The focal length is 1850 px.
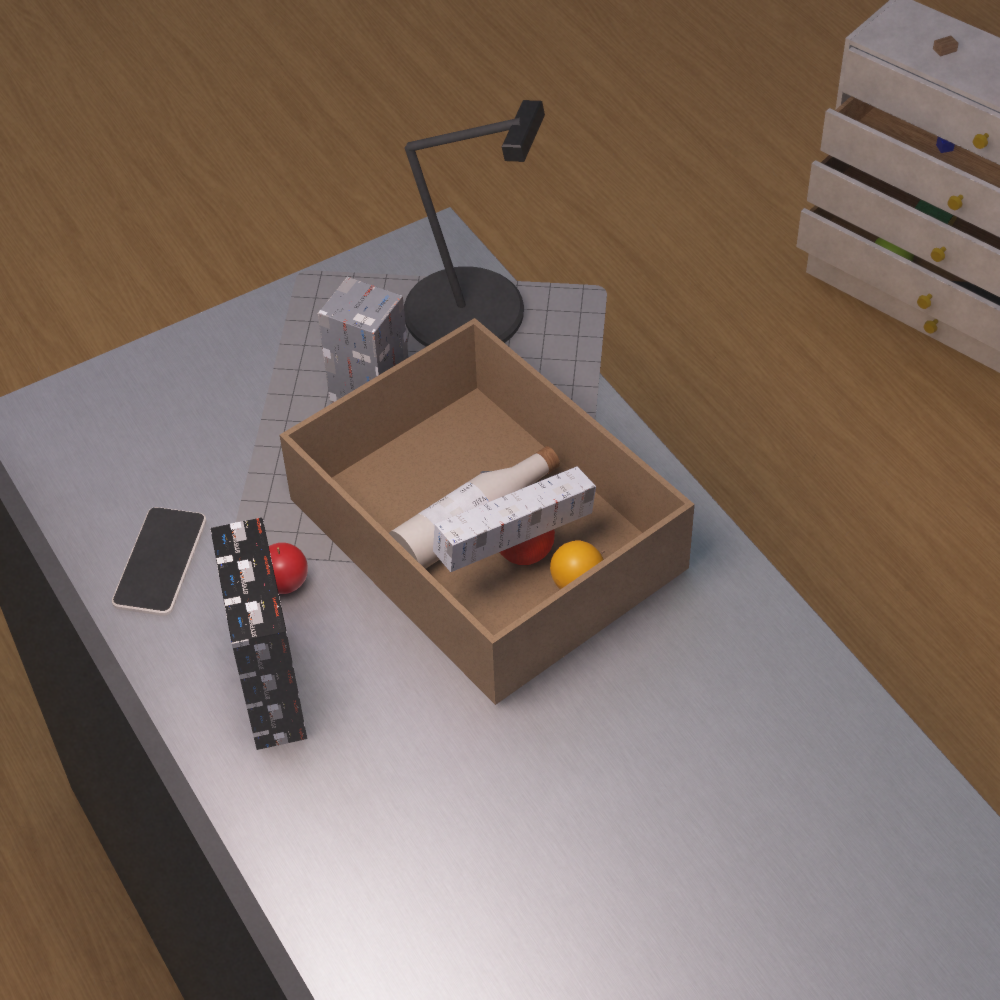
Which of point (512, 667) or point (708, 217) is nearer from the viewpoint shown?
point (512, 667)

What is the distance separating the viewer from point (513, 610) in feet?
7.153

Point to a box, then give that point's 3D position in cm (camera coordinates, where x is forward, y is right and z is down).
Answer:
(360, 335), at (223.2, -16.8, -19.8)

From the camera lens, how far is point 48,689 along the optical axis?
8.427 ft

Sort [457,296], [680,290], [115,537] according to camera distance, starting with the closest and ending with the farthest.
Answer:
[115,537] < [457,296] < [680,290]

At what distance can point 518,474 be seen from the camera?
2.253 meters

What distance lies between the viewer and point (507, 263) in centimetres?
390.2

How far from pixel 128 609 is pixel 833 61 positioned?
269.5cm

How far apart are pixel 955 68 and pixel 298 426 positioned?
1.738m

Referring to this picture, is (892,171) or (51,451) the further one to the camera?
(892,171)

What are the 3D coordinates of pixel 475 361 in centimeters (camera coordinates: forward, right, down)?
(237.2, -3.1, -17.7)

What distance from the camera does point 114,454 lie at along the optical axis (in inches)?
92.89

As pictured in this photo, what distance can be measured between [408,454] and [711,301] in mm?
1612

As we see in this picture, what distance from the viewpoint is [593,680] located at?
83.50 inches

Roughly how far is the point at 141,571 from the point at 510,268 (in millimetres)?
1817

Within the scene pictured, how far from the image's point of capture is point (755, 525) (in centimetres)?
343.5

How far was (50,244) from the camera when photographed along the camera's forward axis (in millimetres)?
3975

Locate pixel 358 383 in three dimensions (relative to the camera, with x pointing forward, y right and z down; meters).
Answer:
(2.305, -0.176, -0.145)
